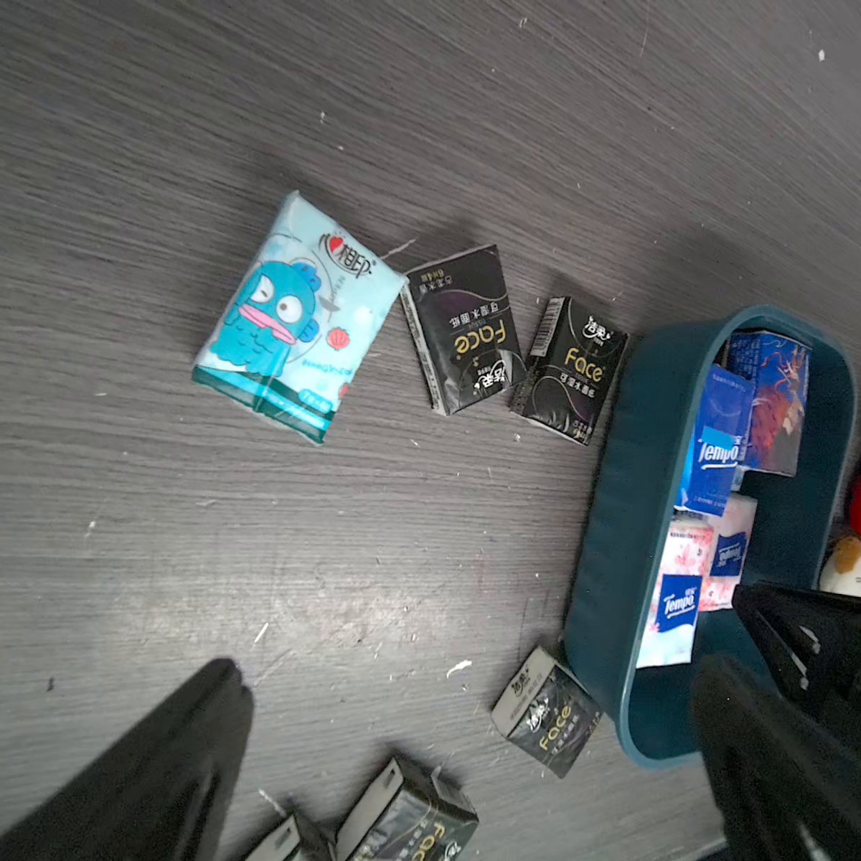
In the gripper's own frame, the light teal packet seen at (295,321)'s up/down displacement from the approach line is 3.7cm up.
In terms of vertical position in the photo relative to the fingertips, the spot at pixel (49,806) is further down.
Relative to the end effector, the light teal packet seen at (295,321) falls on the left.
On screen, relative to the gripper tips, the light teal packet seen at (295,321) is higher.
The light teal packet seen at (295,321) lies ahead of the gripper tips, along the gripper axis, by 11.1cm.
